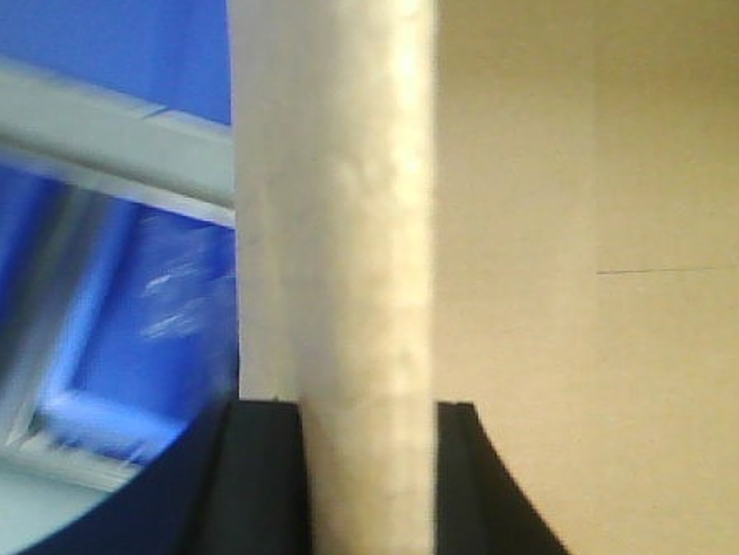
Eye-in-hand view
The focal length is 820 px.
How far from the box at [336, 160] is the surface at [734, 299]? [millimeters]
305 millimeters
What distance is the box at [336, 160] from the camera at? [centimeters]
Approximately 8.6 centimeters.
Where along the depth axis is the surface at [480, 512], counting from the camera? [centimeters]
It's roughly 8.7 centimeters from the lens.
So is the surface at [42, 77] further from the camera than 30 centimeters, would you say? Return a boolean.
True
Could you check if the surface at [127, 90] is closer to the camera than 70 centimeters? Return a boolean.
True
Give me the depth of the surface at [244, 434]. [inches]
Approximately 3.8 inches.
